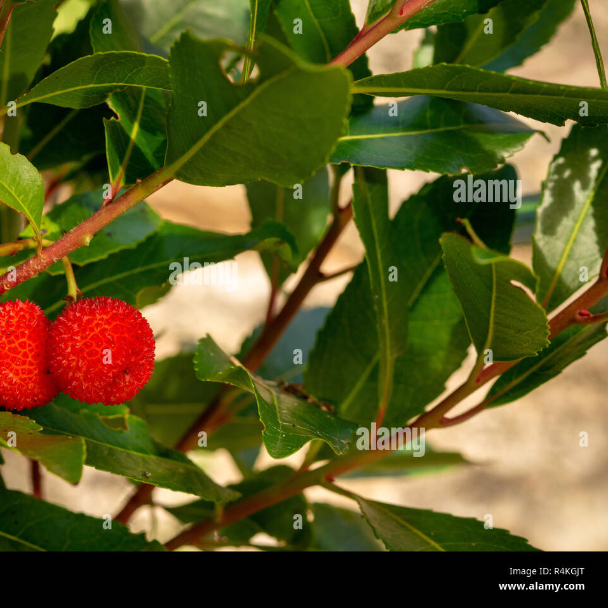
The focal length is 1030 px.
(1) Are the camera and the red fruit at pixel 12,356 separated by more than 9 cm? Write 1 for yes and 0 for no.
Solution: 1
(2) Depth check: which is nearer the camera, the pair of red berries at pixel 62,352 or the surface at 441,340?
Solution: pair of red berries at pixel 62,352
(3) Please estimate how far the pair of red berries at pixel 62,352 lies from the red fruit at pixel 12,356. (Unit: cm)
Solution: 1.0
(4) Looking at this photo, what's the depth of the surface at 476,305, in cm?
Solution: 20.2
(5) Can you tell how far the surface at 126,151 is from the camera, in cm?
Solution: 20.1
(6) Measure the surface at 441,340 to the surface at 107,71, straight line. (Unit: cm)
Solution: 10.8
